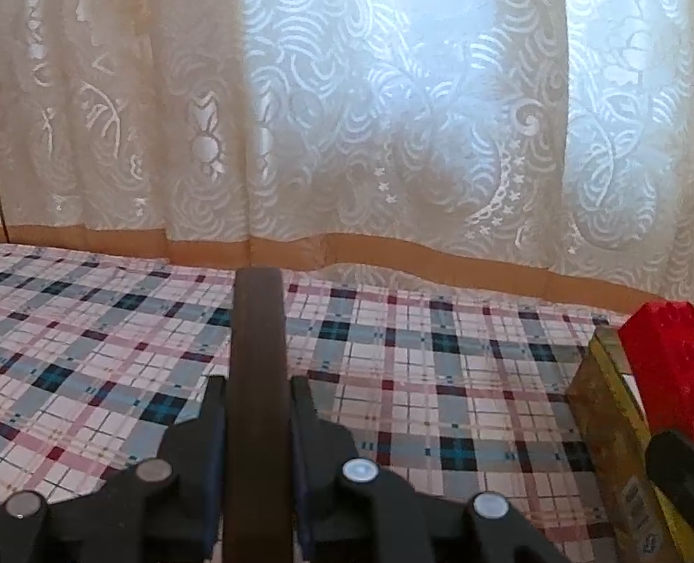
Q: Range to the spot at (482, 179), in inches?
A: approximately 13.4 in
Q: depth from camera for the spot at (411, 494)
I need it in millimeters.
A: approximately 74 mm
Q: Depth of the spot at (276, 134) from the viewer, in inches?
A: approximately 12.8 in
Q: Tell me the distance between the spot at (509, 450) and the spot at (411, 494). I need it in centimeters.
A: approximately 17.9 cm
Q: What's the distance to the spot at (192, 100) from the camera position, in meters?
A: approximately 0.309 m
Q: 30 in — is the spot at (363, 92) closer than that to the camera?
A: yep
